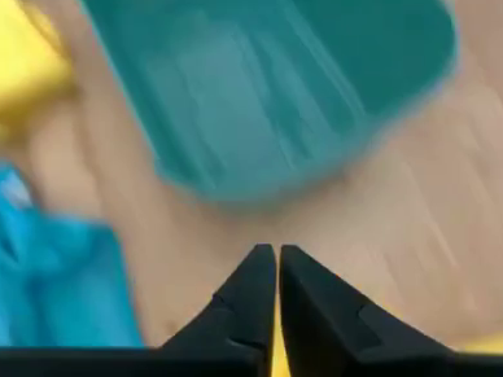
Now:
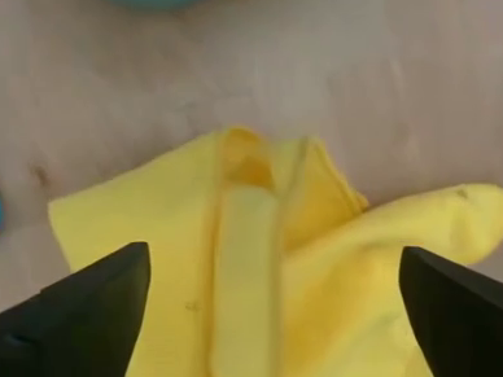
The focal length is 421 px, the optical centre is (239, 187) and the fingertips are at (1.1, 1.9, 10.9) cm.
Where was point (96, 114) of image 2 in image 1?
[210, 282]
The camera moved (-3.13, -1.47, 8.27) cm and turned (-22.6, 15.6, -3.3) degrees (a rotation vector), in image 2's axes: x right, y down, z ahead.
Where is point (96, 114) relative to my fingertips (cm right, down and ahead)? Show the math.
In image 1: (210, 282)
Lens distortion: small
Without the rotation = (210, 282) rotated by (22.6, -15.6, 3.3) degrees = (88, 108)
Parallax in x = 88 - 96 = -8 px, too small to triangulate
Depth by eye: about 21.1 cm
Right of the camera = (x - centre x) * depth / focal length = (96 - 239) * 21.1 / 421 = -7.2 cm
Down from the camera = (y - centre y) * depth / focal length = (114 - 187) * 21.1 / 421 = -3.7 cm
From the fingertips = (right, down, depth) - fingertips = (-7.2, -3.7, 21.1) - (1.1, 1.9, 10.9) = (-8.3, -5.6, 10.2) cm
Between the fingers? no
